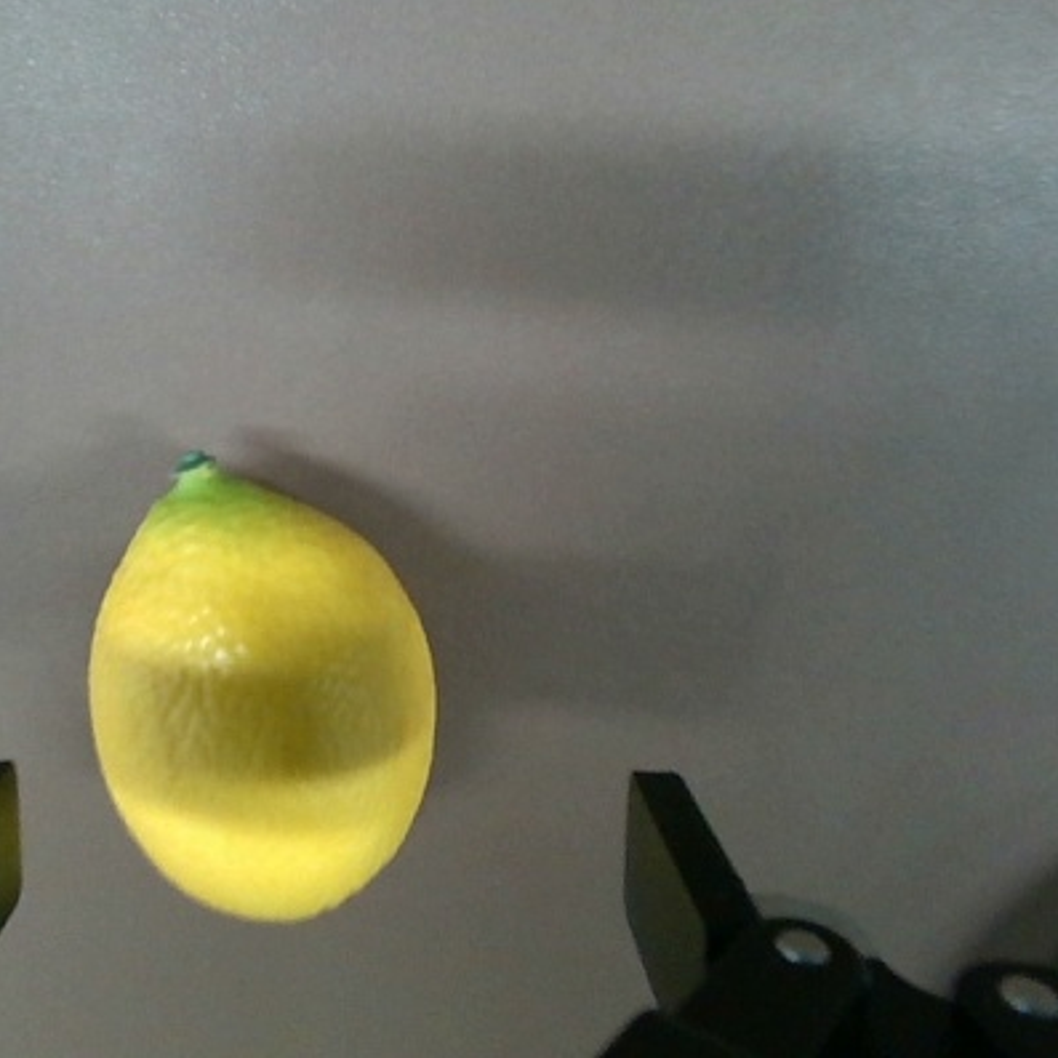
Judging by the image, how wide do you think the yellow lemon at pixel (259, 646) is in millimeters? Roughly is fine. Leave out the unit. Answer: 67
